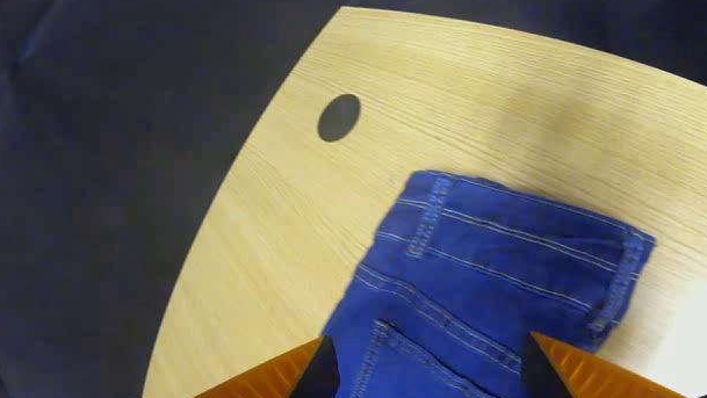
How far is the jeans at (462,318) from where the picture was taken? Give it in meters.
~0.194 m
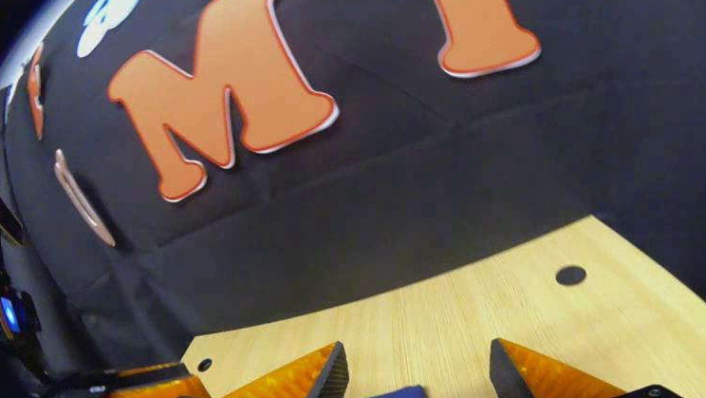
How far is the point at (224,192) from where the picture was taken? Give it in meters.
~0.454 m
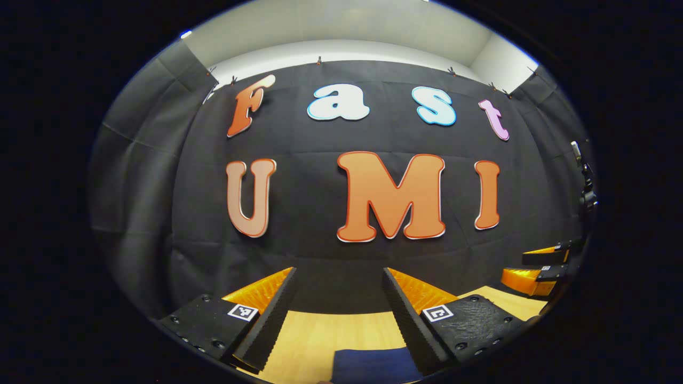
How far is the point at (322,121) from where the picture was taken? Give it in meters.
~0.575 m
